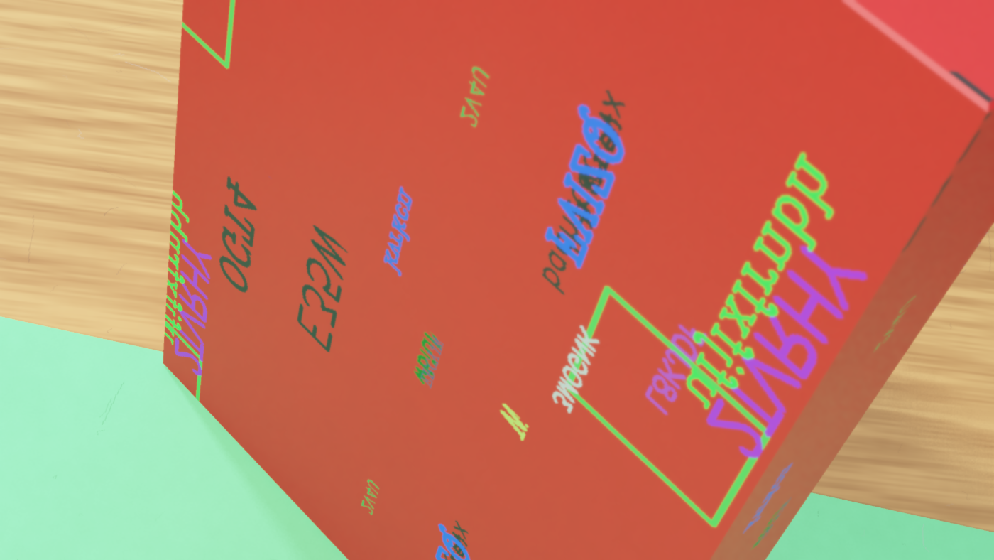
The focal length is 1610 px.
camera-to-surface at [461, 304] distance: 0.371 metres
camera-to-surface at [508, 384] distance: 0.374 metres
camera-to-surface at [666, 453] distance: 0.341 metres
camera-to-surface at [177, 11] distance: 0.617 metres
